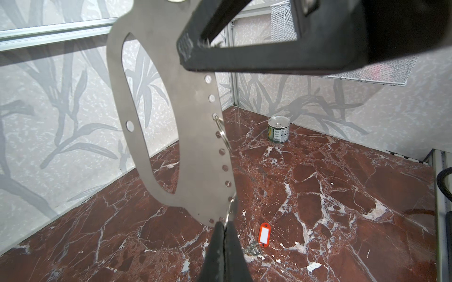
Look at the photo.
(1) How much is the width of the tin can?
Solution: Maybe 2.7 inches.
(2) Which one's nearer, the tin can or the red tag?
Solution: The red tag sits closer.
